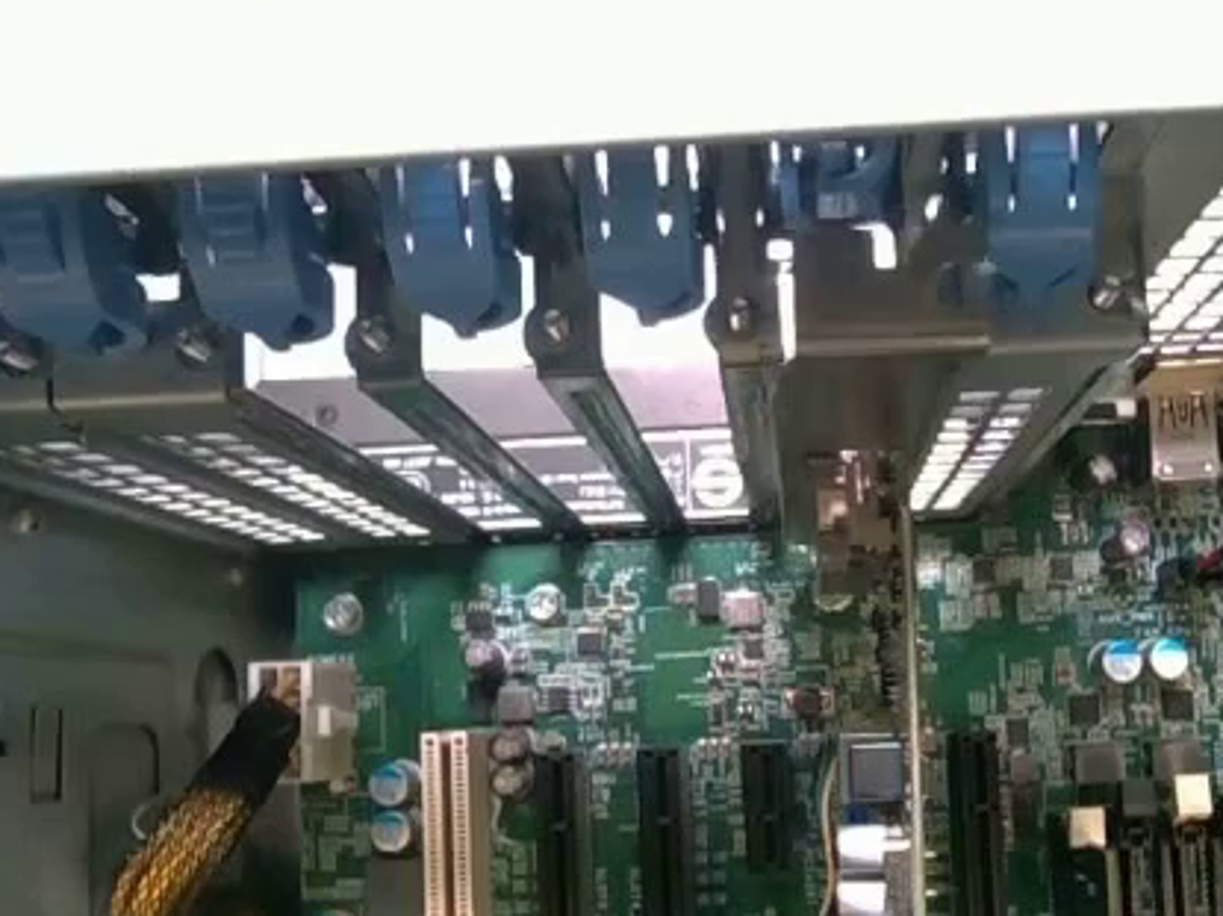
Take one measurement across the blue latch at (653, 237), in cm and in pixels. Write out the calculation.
Actual size ≈ 1.1 cm
Edges: (593, 237), (699, 237)
Size in pixels = 699 - 593 = 106 px
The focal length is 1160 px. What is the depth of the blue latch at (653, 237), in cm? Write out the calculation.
Distance from the camera = focal length * actual size / size in pixels = 1160 * 1.1 / 106 = 12.0 cm
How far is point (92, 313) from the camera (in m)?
0.119
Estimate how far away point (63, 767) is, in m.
0.173
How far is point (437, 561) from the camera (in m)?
0.237
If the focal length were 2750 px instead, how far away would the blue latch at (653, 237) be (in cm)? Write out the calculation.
Distance from the camera = focal length * actual size / size in pixels = 2750 * 1.1 / 106 = 28.5 cm
